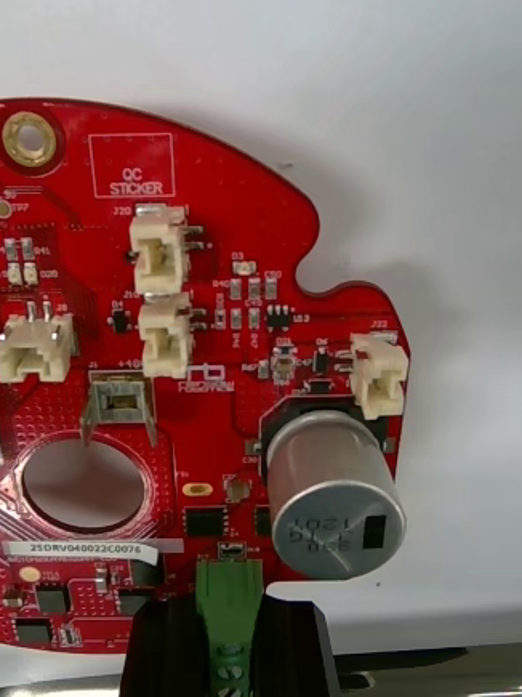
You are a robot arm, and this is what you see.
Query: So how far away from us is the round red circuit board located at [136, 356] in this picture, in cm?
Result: 8.5 centimetres.
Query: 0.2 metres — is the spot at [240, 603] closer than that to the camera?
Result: Yes.
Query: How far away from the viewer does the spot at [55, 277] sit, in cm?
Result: 7.9 centimetres.
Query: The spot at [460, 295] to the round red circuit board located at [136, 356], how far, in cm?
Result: 4.9 centimetres.
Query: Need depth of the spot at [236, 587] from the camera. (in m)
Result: 0.098 metres.
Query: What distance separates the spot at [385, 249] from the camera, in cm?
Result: 9.3 centimetres.
